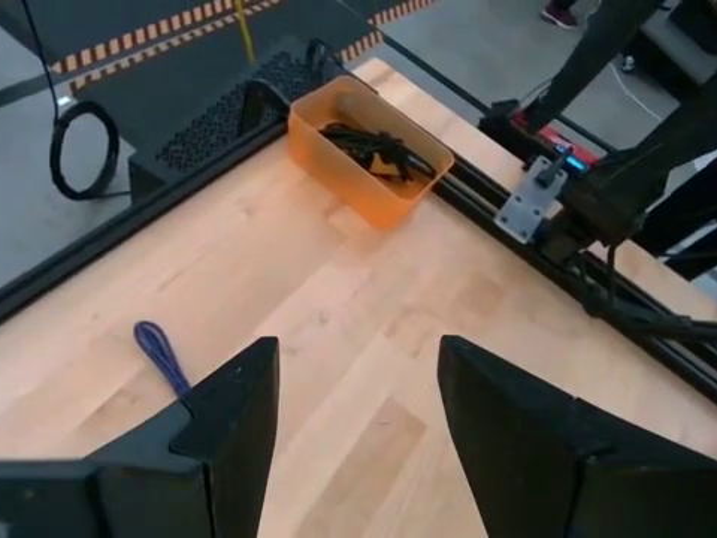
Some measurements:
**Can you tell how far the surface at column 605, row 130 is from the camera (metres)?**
It's 2.492 m away.

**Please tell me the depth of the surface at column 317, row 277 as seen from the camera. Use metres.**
Looks like 0.524 m.

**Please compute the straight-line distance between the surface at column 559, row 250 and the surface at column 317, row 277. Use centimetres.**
roughly 31.3 cm

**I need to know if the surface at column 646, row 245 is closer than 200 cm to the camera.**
yep

